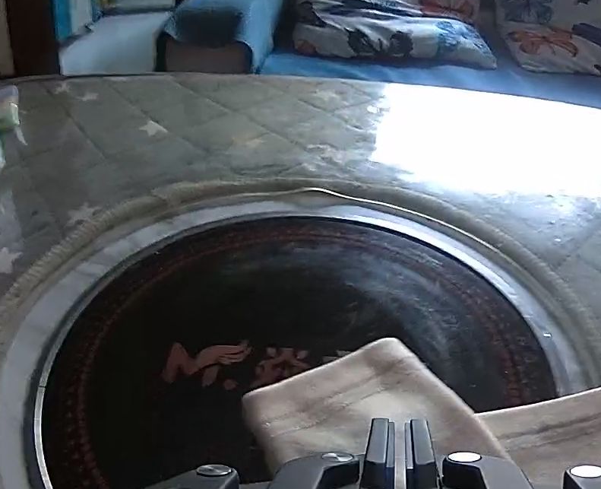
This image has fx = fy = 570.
<question>Roughly how far is the black round inset at pixel (273, 307) from the blue sofa at pixel (528, 83) in the actual scene in cm?</question>
<answer>146.4</answer>
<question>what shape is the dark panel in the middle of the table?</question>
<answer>it's round.</answer>
<question>Give the depth of the blue sofa at pixel (528, 83) relative to the camera. [cm]</question>
<answer>148.3</answer>
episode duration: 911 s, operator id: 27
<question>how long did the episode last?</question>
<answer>the episode lasted 911 s.</answer>
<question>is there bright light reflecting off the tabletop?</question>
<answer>yes, on the right side</answer>
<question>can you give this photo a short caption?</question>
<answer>a beige cloth lies on a round table in front of a blue sofa, with a gripper at the bottom edge.</answer>
<question>Quick one: depth of the black round inset at pixel (273, 307) in cm?</question>
<answer>26.8</answer>
<question>From where this photo was taken, how far away is the spot at pixel (298, 139) in cm?</question>
<answer>40.8</answer>
